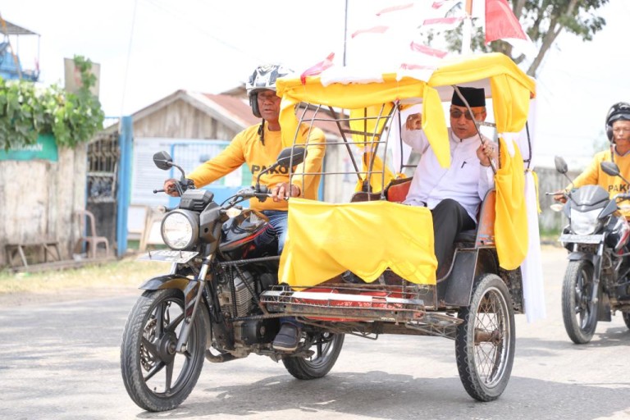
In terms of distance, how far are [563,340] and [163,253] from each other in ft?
15.8

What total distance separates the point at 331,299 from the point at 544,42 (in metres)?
19.1

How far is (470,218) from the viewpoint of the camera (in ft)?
20.2

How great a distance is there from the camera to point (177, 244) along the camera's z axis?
213 inches

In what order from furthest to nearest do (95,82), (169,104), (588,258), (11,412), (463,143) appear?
(169,104) > (95,82) > (588,258) > (463,143) > (11,412)

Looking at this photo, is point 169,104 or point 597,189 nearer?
point 597,189

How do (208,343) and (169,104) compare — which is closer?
(208,343)

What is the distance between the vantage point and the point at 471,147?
648 cm

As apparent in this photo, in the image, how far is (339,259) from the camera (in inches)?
214

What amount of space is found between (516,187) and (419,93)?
1.11 metres

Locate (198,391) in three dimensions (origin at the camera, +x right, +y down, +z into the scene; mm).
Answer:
(-769, 1196, 6113)

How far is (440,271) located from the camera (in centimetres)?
590

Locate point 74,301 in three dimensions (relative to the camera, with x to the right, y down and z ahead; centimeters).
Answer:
(-293, 111, 1130)

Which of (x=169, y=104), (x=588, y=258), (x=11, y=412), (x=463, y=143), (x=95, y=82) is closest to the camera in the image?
(x=11, y=412)

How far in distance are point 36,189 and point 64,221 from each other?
0.93 meters

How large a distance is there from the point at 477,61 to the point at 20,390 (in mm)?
3576

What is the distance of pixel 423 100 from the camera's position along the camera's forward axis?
5352mm

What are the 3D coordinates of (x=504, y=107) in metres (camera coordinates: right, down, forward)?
(1.19, -0.65, 5.83)

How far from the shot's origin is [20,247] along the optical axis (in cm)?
1448

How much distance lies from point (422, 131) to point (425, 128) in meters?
1.65

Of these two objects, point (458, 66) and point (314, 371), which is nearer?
point (458, 66)

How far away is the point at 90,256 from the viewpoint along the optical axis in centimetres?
1612

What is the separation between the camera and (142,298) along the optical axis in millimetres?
5242
